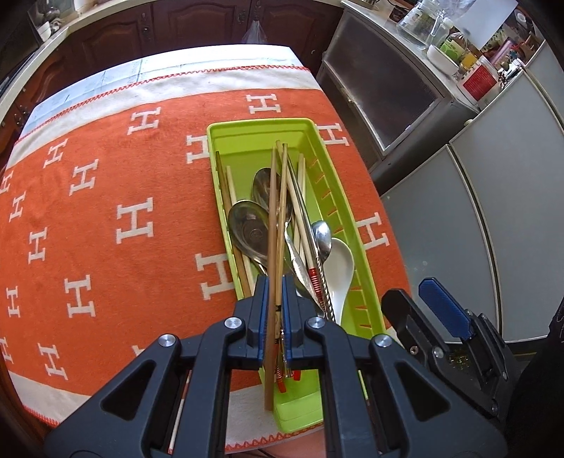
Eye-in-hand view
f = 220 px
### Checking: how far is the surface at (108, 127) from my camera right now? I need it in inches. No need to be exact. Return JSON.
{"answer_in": 9}

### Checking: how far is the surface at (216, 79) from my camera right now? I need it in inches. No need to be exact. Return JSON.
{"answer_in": 11}

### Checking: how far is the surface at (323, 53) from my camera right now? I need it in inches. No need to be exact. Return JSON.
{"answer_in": 31}

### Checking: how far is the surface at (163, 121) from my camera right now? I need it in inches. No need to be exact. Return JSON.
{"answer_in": 10}

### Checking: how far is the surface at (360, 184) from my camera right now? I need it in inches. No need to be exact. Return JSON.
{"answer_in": 11}

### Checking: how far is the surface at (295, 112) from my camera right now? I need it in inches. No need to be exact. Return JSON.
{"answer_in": 12}

